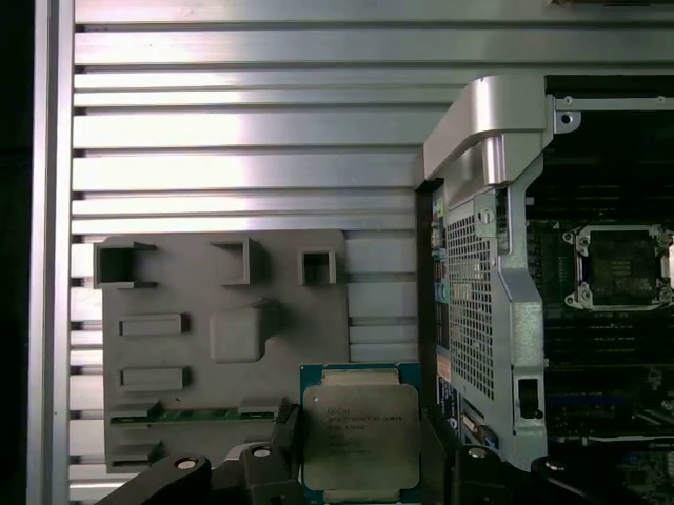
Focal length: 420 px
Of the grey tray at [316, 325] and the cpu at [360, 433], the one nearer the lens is the cpu.
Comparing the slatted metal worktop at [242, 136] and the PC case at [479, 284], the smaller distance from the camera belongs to the PC case.
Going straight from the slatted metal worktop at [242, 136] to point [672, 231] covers 0.39 metres.
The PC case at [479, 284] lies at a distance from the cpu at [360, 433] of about 0.14 metres.
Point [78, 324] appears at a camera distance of 0.38 metres.
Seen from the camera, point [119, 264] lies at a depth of 0.36 metres.
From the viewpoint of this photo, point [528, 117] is 0.22 metres away.
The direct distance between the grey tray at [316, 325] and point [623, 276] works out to 0.27 metres.
